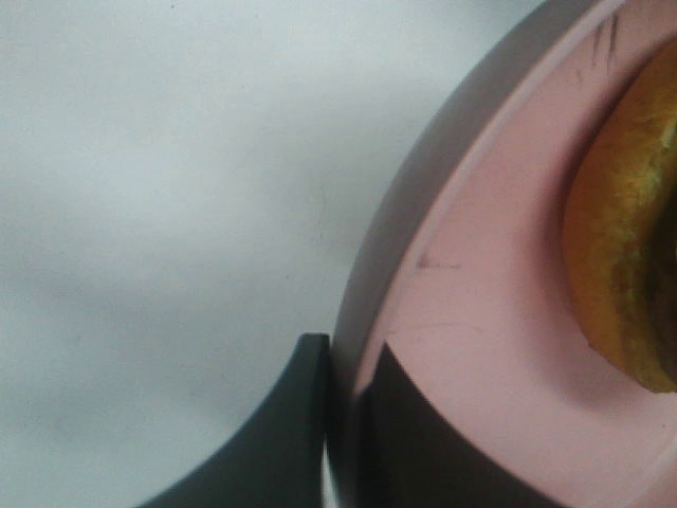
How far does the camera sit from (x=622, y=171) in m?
0.108

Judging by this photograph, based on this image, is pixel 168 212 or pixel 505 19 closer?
pixel 168 212

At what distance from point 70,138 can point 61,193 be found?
2.3 cm

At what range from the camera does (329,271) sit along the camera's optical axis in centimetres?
27.8

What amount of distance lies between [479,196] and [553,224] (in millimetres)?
26

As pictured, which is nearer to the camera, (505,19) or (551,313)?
(551,313)

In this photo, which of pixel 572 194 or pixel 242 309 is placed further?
pixel 242 309

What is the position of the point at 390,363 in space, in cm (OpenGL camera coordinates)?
(1.0, -2.4, -9.9)

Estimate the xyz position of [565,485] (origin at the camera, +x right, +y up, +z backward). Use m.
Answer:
(0.061, -0.068, -0.143)

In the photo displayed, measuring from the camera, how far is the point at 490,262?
11.2 centimetres

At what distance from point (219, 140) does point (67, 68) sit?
2.49 inches

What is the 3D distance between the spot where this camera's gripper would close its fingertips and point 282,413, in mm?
39

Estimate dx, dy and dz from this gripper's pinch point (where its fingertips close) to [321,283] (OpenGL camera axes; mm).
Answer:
(-9, 5, -158)

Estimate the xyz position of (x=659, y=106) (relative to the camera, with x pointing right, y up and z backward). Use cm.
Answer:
(6.4, 2.5, -10.6)

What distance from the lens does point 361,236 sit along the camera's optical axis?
0.280m

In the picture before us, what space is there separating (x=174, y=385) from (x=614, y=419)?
0.638ft

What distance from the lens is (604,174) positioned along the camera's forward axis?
110 mm

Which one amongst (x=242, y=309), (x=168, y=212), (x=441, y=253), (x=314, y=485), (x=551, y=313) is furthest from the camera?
(x=242, y=309)

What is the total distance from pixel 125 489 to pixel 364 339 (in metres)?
0.235

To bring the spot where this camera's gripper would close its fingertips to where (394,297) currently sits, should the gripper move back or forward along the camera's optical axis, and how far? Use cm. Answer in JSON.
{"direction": "back", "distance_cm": 3.9}

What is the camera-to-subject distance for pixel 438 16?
262mm

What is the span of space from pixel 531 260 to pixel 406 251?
0.171 ft

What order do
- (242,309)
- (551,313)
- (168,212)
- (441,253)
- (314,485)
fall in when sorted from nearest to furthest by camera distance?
1. (314,485)
2. (441,253)
3. (551,313)
4. (168,212)
5. (242,309)

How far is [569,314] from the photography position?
0.128 m

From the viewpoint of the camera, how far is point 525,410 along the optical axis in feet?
0.427

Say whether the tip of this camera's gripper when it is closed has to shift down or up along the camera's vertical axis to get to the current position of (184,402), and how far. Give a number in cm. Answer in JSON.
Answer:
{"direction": "down", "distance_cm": 5.3}

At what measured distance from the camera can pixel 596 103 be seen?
0.361ft
